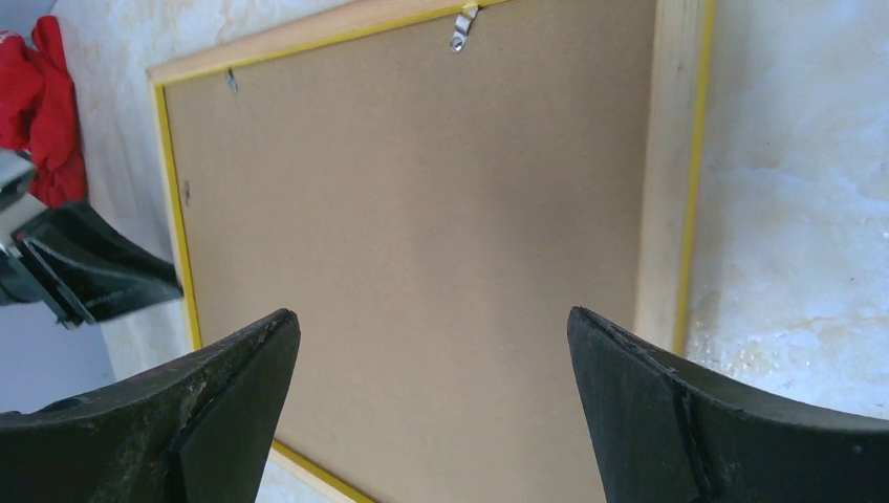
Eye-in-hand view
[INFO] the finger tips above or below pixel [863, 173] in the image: below
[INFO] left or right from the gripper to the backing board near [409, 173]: left
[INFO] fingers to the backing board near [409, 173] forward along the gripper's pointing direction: 0.12 m
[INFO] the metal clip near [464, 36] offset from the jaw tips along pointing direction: 0.14 m
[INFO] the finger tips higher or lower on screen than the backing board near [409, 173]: lower
